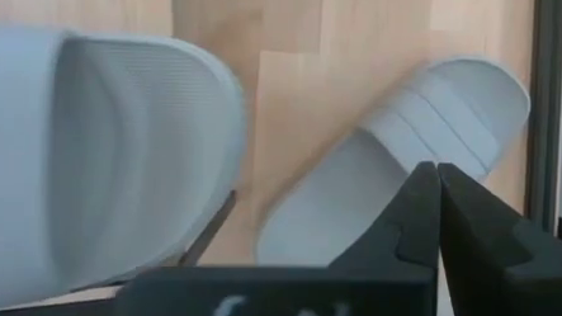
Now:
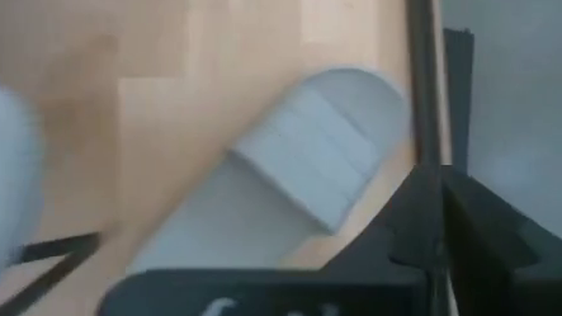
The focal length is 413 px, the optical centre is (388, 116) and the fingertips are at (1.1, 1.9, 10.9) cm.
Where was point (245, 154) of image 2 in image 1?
[371, 132]
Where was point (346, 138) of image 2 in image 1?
[472, 129]
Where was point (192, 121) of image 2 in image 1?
[322, 96]
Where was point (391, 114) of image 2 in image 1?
[512, 110]
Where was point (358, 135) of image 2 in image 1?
[481, 126]
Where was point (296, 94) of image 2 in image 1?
[422, 80]
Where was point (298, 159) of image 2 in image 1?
[424, 143]
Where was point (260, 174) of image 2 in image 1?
[385, 153]
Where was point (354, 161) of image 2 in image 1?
[476, 152]
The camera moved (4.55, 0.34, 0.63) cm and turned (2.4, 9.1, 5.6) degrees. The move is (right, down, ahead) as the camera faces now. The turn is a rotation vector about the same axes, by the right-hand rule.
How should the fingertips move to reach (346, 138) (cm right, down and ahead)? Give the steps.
In image 1: (472, 129)
Lens distortion: small
Corrected for the turn = (472, 129) rotated by (-2.4, -9.1, -5.6) degrees = (407, 141)
Shift in x = 407 − 346 = 61 px
Pixels from centre = 407 − 388 = 19 px
Depth = (focal length × move right − pixels from centre × move ahead) / shift = (413 × 4.55 − 19 × 0.63) / 61 = (1879.15 − 11.97) / 61 = 1867.18 / 61 = 30.6 cm
Right of the camera = (x − centre x) × depth / focal length = (346 − 388) × 30.6 / 413 = -3.1 cm
Down from the camera = (y − centre y) × depth / focal length = (138 − 116) × 30.6 / 413 = 1.6 cm
Offset = (right, down, depth) − fingertips = (-3.1, 1.6, 30.6) − (1.1, 1.9, 10.9) = (-4.2, -0.3, 19.7) cm
Is that point where the fingertips would close? no
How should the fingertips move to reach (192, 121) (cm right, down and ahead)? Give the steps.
In image 1: (322, 96)
Lens distortion: small
Corrected for the turn = (322, 96) rotated by (-2.4, -9.1, -5.6) degrees = (252, 123)
Shift in x = 252 − 192 = 60 px
Pixels from centre = 252 − 388 = -136 px
Depth = (focal length × move right − pixels from centre × move ahead) / shift = (413 × 4.55 − (-136) × 0.63) / 60 = (1879.15 − (-85.68)) / 60 = 1964.83 / 60 = 32.7 cm
Right of the camera = (x − centre x) × depth / focal length = (192 − 388) × 32.7 / 413 = -15.5 cm
Down from the camera = (y − centre y) × depth / focal length = (121 − 116) × 32.7 / 413 = 0.4 cm
Offset = (right, down, depth) − fingertips = (-15.5, 0.4, 32.7) − (1.1, 1.9, 10.9) = (-16.6, -1.5, 21.8) cm
Is that point where the fingertips would close? no
